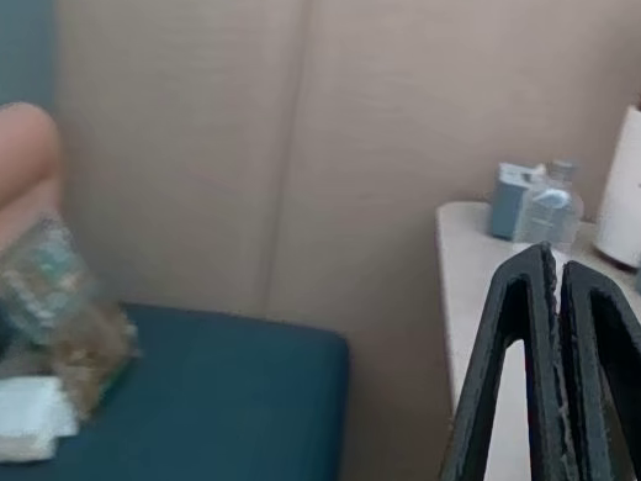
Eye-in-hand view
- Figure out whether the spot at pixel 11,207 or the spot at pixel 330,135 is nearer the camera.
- the spot at pixel 11,207
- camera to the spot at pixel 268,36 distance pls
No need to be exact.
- approx. 1.4m
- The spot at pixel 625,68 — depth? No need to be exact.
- approx. 1.4m
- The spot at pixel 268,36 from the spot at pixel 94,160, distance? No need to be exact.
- approx. 0.4m
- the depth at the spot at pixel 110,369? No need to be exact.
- approx. 1.2m
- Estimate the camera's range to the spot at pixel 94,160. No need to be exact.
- approx. 1.5m
